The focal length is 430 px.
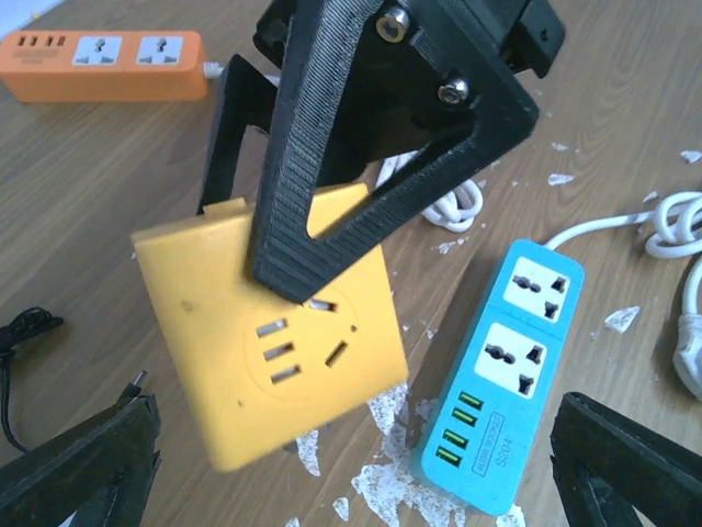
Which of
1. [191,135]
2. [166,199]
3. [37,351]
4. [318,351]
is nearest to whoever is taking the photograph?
[318,351]

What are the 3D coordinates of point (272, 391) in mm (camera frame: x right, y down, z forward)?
(-19, 30, 105)

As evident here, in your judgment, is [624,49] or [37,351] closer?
[37,351]

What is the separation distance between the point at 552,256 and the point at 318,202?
8.50 inches

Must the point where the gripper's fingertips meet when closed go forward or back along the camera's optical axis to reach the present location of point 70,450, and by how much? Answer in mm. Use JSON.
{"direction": "back", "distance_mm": 28}

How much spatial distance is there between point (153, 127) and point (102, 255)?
11.9 cm

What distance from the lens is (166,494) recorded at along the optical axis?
0.232 meters

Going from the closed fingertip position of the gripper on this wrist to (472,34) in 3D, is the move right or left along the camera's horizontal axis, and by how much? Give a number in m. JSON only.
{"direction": "right", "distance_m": 0.027}

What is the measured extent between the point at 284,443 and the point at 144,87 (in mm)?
344

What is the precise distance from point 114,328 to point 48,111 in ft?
0.700

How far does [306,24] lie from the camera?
0.088 m

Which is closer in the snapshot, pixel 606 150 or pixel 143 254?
pixel 143 254

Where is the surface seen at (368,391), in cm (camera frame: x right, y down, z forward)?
(0.5, 3.4, 11.8)

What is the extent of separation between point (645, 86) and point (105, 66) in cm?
46.7

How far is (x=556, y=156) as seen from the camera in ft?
1.143

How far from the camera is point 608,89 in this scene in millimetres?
386

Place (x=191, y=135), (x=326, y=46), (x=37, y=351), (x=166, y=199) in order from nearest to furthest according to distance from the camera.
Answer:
(x=326, y=46), (x=37, y=351), (x=166, y=199), (x=191, y=135)

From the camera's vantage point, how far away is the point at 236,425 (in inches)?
4.00

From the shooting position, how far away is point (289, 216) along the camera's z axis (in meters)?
0.092

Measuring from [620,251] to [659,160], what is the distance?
0.105 metres

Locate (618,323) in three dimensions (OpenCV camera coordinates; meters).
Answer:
(0.179, 0.037, 0.284)

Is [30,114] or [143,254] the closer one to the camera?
[143,254]

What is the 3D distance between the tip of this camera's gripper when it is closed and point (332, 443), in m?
0.165

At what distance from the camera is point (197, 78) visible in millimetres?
351

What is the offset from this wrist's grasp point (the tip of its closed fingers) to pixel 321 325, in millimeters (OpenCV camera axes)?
(-8, -20, 13)

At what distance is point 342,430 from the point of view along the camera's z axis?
0.817ft

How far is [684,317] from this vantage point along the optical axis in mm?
276
